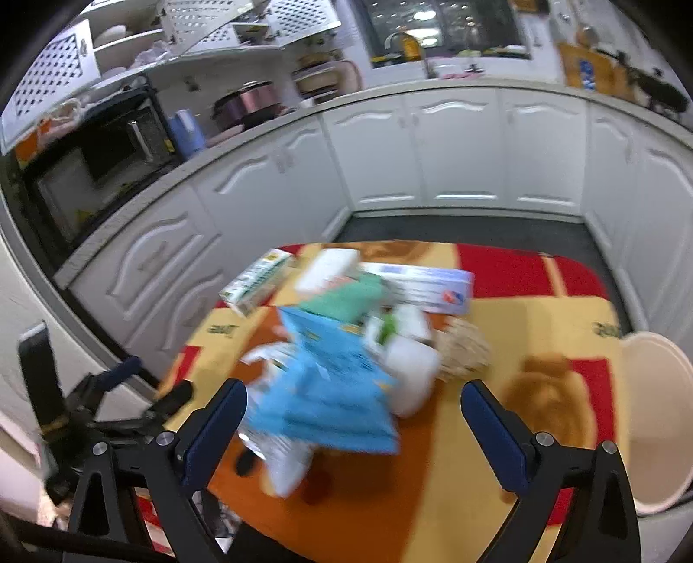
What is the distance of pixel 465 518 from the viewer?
0.451 feet

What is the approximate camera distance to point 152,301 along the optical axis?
57.2 cm

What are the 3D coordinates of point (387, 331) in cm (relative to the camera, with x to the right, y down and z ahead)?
(3.8, 2.3, 26.0)

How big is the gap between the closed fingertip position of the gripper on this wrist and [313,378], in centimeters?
4.3

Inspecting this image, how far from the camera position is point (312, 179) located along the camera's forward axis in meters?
1.180

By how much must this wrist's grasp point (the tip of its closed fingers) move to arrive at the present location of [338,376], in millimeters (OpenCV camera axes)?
(-8, 8, 41)

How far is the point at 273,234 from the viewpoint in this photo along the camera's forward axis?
3.243ft

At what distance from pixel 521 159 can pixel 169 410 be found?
148.2 centimetres

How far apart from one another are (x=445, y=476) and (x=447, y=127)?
4.411ft

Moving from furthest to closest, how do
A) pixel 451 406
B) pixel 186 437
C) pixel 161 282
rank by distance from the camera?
pixel 161 282 → pixel 451 406 → pixel 186 437

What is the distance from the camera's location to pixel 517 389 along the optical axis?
7.67 inches

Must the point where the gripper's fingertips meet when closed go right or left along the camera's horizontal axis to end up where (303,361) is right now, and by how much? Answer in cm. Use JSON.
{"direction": "left", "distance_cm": 3.1}

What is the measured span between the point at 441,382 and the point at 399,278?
114 mm

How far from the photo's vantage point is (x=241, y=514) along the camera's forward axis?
17.6cm

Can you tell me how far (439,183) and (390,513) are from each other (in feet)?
4.683

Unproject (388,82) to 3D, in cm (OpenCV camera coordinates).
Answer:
(26.4, -147.6, 127.2)

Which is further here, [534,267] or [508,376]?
[534,267]

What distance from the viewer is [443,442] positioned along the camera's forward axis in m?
0.188

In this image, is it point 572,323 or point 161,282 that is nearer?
point 572,323

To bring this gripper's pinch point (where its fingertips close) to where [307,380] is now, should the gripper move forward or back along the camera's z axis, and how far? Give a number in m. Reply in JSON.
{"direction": "forward", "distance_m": 0.033}

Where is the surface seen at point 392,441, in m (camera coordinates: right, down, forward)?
(0.027, 0.082, 0.150)

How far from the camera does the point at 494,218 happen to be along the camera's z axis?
1244mm

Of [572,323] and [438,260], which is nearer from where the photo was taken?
[572,323]

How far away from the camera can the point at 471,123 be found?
3.047 feet

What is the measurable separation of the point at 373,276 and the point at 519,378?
16.3cm

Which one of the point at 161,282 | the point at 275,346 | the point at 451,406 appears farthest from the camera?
the point at 161,282

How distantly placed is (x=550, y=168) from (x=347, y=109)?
106.3 centimetres
